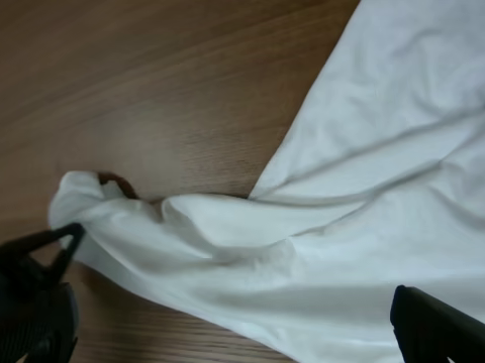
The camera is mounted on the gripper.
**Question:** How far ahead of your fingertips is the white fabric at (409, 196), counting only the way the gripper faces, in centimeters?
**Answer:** 15.9

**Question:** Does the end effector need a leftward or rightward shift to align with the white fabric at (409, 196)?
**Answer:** right

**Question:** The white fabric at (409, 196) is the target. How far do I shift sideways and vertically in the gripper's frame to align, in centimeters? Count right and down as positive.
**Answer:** (13.2, 4.8)

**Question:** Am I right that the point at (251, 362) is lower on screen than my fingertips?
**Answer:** yes

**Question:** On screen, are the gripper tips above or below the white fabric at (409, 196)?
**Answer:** below

